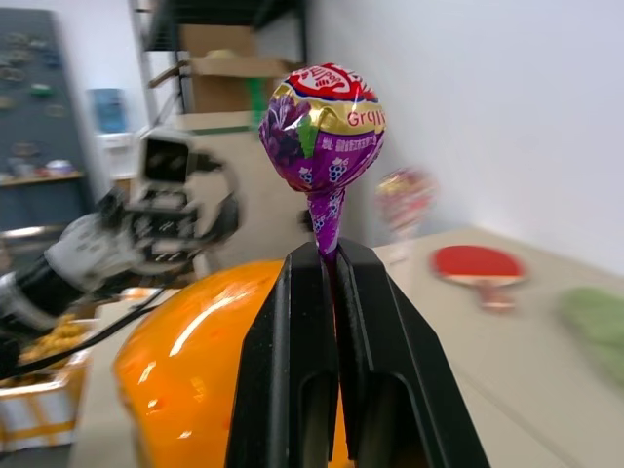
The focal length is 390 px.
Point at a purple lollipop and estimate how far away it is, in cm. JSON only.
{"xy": [325, 126], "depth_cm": 8.3}
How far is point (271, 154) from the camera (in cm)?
9.2
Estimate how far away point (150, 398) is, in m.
0.178
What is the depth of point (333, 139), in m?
0.083
